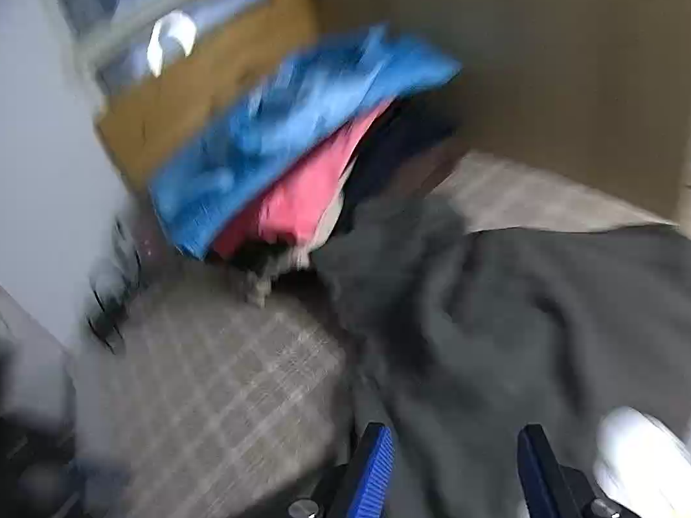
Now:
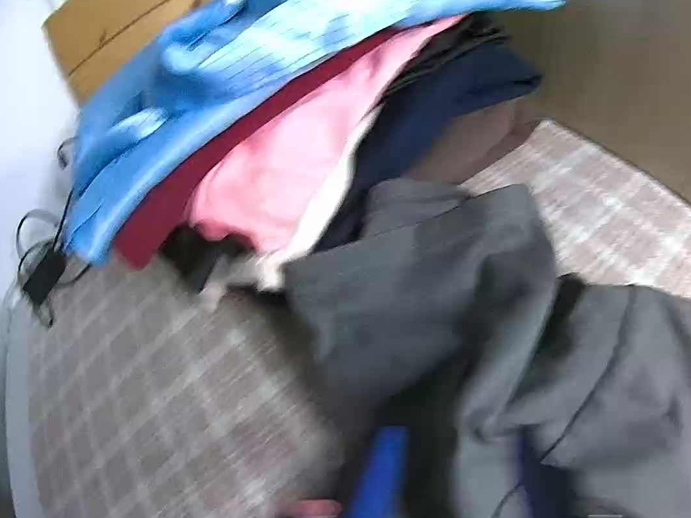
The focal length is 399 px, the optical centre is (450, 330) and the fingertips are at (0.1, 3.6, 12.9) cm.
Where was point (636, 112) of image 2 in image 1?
[525, 131]
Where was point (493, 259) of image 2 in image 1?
[430, 235]
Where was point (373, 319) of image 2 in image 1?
[362, 276]
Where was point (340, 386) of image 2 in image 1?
[350, 310]
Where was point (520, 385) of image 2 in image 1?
[455, 288]
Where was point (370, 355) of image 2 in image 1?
[364, 293]
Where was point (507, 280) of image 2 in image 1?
[437, 243]
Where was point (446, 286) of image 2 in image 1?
[401, 251]
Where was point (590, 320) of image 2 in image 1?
[489, 249]
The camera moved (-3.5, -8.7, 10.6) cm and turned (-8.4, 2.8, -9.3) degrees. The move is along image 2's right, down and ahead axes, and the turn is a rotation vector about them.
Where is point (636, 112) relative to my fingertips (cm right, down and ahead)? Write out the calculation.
Same point in image 1: (525, 131)
Lens distortion: too large to triangulate
Depth by eye ≈ 22.3 cm
Right of the camera ≈ 12.9 cm
Down from the camera ≈ -15.1 cm
From the fingertips = (right, down, depth) - fingertips = (12.9, -15.1, 22.3) - (0.1, 3.6, 12.9) = (12.8, -18.7, 9.4) cm
Between the fingers? no
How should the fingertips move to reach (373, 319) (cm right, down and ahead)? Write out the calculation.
Same point in image 1: (362, 276)
Lens distortion: small
Corrected for the turn = (362, 276) rotated by (8.4, -2.8, 9.3) degrees = (353, 198)
Disparity in y = 198 - 319 = -121 px
Pixels from centre = 198 - 330 = -132 px
Depth = (focal length · move down - pixels from centre · move ahead) / disparity = (399 · (-8.7) - (-132) · 10.6) / (-121) = (-3471.3 - (-1399.2)) / (-121) = -2072.1 / (-121) = 17.1 cm
Right of the camera = (x - centre x) · depth / focal length = (373 - 450) · 17.1 / 399 = -3.3 cm
Down from the camera = (y - centre y) · depth / focal length = (319 - 330) · 17.1 / 399 = -0.5 cm
From the fingertips = (right, down, depth) - fingertips = (-3.3, -0.5, 17.1) - (0.1, 3.6, 12.9) = (-3.4, -4.1, 4.2) cm
Between the fingers? no
